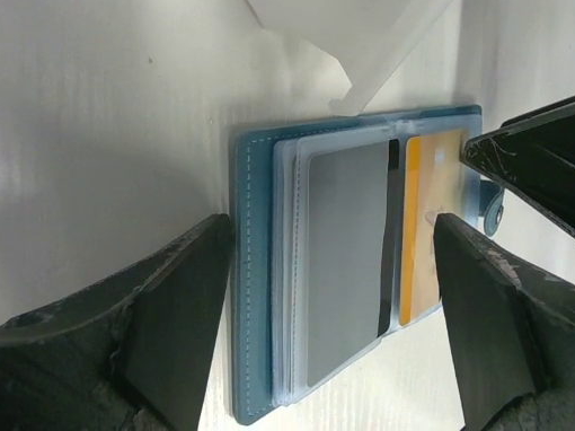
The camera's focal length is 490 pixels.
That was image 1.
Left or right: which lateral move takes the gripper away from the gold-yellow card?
Left.
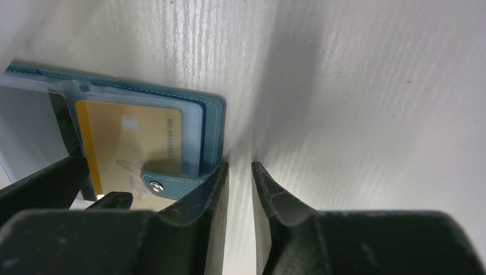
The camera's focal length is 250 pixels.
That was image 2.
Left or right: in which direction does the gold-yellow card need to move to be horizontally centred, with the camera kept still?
Right.
